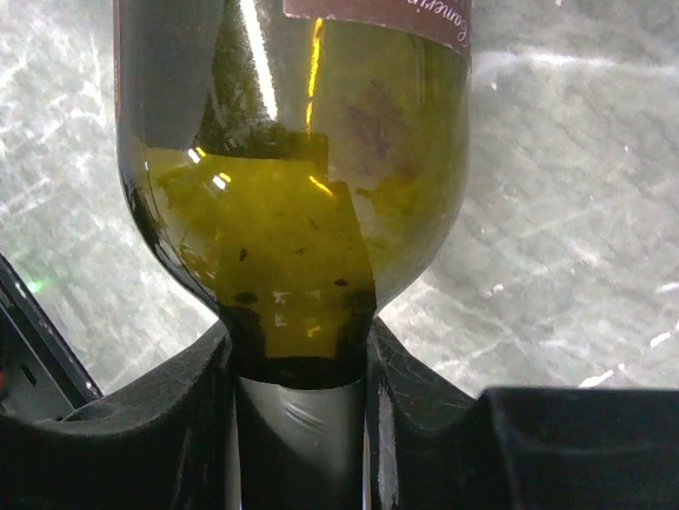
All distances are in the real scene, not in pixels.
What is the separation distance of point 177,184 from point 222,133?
13mm

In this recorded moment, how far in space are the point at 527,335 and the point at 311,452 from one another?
12.2 cm

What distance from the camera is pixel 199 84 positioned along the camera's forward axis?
0.084m

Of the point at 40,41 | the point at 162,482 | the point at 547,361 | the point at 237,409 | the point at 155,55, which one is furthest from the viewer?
the point at 40,41

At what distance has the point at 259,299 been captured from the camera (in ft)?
0.314

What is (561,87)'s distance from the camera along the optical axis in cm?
18.1

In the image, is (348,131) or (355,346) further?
(355,346)

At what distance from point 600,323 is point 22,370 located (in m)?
0.311

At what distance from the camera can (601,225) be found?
0.597 feet

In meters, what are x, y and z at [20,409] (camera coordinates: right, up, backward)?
(-0.197, -0.095, -0.307)

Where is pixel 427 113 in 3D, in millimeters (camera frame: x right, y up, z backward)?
(15, 25, -89)

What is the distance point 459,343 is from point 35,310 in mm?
251

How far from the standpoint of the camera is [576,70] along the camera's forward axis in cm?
17.9

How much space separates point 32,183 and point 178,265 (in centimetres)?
24.9

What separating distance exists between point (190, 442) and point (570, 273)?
0.507 feet

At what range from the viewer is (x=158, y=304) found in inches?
10.46

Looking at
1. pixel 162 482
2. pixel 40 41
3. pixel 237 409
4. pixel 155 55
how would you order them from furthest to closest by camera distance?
pixel 40 41 → pixel 237 409 → pixel 155 55 → pixel 162 482

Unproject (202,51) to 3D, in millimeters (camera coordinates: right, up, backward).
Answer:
(-22, 33, -84)

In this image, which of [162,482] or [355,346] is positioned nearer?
[162,482]

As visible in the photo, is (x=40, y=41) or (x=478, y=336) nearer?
(x=478, y=336)

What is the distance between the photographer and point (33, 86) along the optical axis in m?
0.281

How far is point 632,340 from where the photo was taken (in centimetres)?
18.2

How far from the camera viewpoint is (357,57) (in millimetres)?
79
